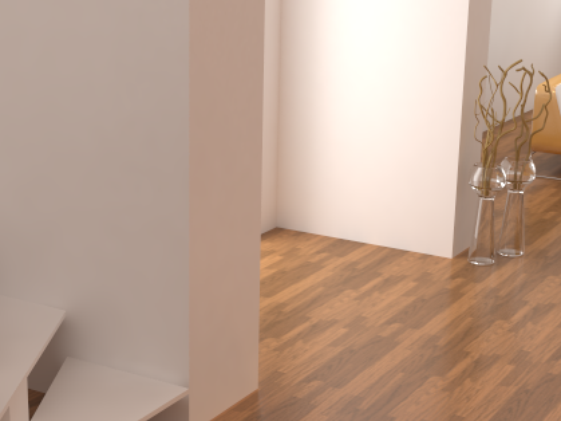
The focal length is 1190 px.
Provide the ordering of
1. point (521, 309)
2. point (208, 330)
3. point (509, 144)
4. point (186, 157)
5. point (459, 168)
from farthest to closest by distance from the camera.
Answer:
point (509, 144)
point (459, 168)
point (521, 309)
point (208, 330)
point (186, 157)

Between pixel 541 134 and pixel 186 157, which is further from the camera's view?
pixel 541 134

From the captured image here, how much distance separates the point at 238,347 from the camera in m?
4.63

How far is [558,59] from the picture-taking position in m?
11.6

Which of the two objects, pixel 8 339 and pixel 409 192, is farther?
pixel 409 192

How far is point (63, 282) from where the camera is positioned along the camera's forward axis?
4.54 metres

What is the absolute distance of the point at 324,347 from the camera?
17.2 feet

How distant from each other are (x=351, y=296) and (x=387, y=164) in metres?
1.04

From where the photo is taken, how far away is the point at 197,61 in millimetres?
4071

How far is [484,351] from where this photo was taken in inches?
207

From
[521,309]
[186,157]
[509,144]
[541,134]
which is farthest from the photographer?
[509,144]

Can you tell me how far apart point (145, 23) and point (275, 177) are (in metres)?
2.98

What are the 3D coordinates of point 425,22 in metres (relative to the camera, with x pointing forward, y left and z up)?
(6.36, -0.77, 1.00)

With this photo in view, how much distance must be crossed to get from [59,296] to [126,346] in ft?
1.13

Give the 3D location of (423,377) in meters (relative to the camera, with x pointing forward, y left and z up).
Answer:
(4.96, -0.60, -0.70)

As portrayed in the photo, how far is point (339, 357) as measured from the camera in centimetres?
515

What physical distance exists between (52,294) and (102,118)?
76cm

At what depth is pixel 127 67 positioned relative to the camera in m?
4.16

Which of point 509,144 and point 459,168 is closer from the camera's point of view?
point 459,168

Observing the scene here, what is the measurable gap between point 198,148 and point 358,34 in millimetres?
2620

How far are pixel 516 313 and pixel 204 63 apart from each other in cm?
238

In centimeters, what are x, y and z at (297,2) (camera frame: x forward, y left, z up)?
(671, -10, 117)

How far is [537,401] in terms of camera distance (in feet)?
15.6
